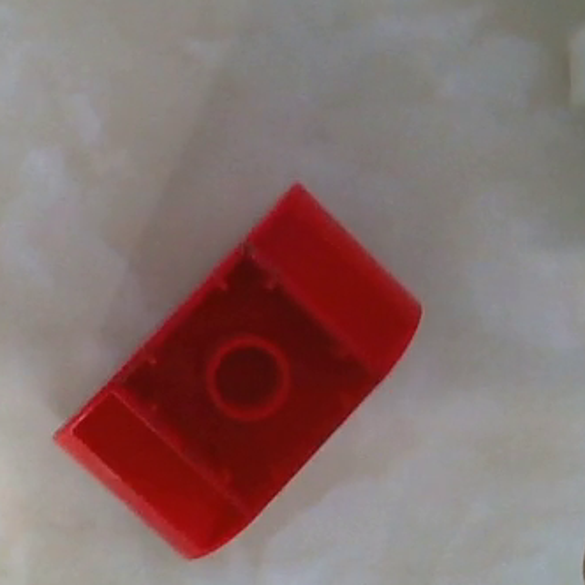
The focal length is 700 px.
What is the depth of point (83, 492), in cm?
13.0
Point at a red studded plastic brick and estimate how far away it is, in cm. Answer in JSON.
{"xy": [273, 351], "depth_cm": 11.4}
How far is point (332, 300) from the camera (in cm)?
11.6
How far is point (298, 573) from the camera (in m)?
0.134
